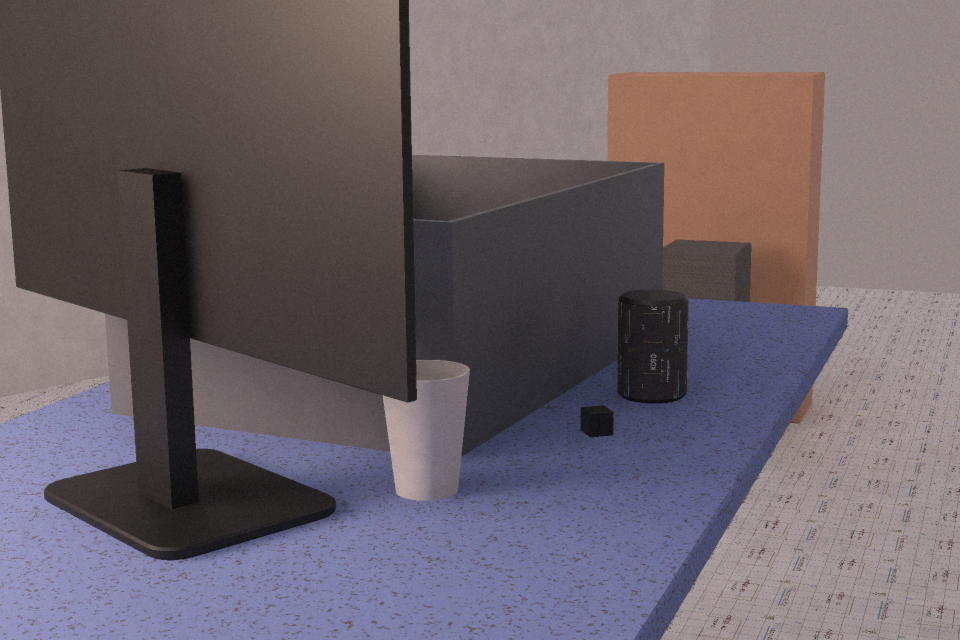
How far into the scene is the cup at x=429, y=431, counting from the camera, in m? 1.1
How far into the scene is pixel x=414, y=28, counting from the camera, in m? 5.1
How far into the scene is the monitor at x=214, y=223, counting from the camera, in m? 1.1
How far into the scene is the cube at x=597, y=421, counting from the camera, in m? 1.3
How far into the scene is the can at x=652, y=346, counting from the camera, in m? 1.4
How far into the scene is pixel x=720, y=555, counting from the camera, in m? 2.8
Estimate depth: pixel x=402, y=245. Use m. 0.9
